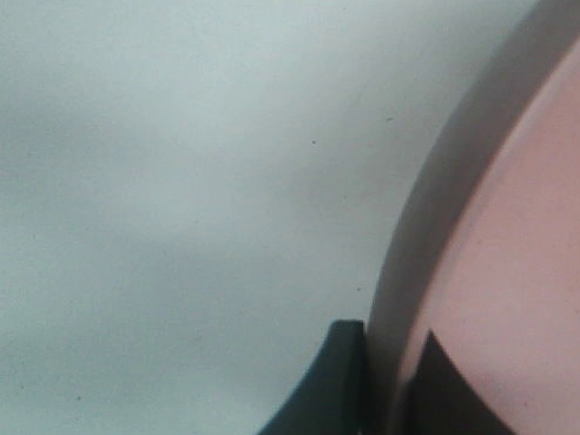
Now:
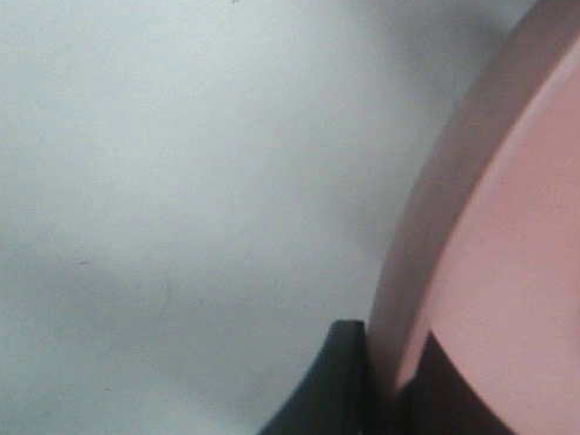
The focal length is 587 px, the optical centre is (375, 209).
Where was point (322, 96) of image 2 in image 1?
out of view
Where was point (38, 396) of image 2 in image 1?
[366, 234]
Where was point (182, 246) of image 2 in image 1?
[454, 82]
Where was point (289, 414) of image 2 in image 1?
on the gripper
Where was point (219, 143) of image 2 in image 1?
out of view
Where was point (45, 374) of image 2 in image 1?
[368, 214]
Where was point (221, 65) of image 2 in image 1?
out of view
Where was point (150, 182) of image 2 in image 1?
[425, 23]
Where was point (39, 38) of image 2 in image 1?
out of view
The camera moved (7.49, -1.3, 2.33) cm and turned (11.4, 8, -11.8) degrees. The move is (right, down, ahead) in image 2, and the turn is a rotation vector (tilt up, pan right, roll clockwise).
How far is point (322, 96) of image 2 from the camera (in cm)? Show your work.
Match in image 1: out of view, so can't triangulate
Depth ≈ 22.8 cm
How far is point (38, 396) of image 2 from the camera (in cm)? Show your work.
Match in image 1: (366, 234)
Lens distortion: small
Without the rotation = (366, 234) rotated by (-11.4, -8, 11.8) degrees = (265, 343)
Disparity in x = 265 - 38 = 227 px
Pixels from centre = 265 - 375 = -110 px
Depth = (focal length * move right - pixels from centre * move ahead) / disparity = (587 * 7.49 - (-110) * 2.33) / 227 = (4396.63 - (-256.3)) / 227 = 4652.93 / 227 = 20.5 cm
